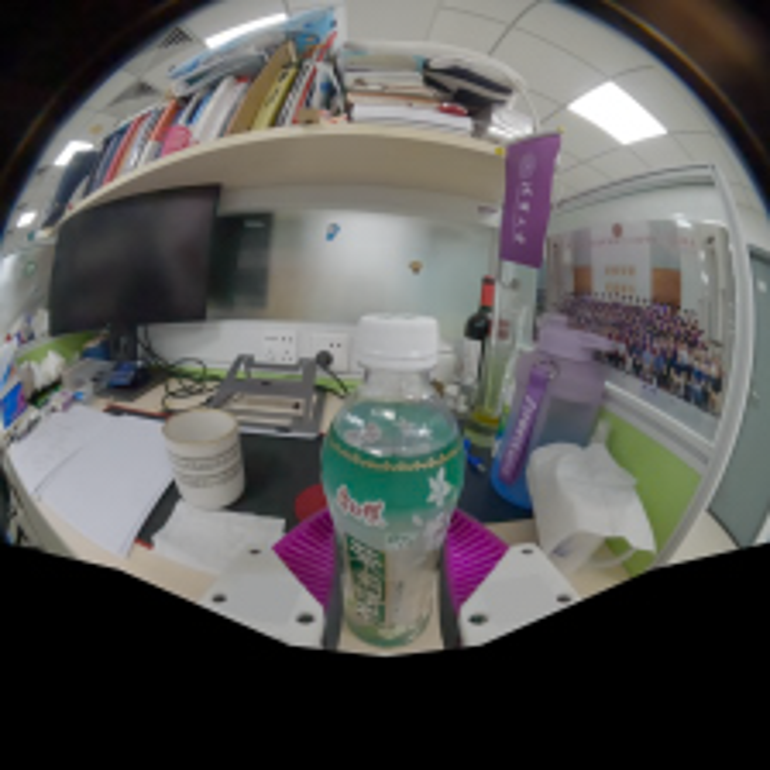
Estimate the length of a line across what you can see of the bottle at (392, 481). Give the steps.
Real size ≈ 4.7 cm
Edges: (324, 481), (462, 481)
Apparent size = 462 - 324 = 138 px
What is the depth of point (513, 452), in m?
0.284
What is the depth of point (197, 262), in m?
0.512
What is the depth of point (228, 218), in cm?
55.6
